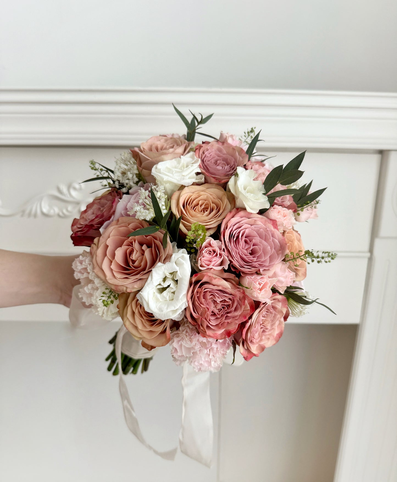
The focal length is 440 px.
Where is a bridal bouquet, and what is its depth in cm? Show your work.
Pixel: (196, 247)
Opposite edges: (101, 316), (304, 154)
Size in the image = sqrt((304 - 101)^2 + (316 - 154)^2) = 260 px
True size ≈ 24.4 cm
Distance from the camera = focal length * true size / size in the image = 440 * 24.4 / 260 = 41.3 cm
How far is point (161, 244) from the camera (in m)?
0.399
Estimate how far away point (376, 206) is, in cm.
67.2
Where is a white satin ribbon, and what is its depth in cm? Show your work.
Pixel: (190, 385)
Opposite edges: (73, 290), (212, 453)
Size in the image = sqrt((212 - 73)^2 + (453 - 290)^2) = 214 px
True size ≈ 26.3 cm
Distance from the camera = focal length * true size / size in the image = 440 * 26.3 / 214 = 54.1 cm
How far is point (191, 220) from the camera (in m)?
0.398
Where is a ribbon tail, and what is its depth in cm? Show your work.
Pixel: (129, 404)
Opposite edges: (118, 331), (164, 458)
Size in the image = sqrt((164 - 118)^2 + (458 - 331)^2) = 135 px
True size ≈ 16.8 cm
Distance from the camera = focal length * true size / size in the image = 440 * 16.8 / 135 = 54.8 cm
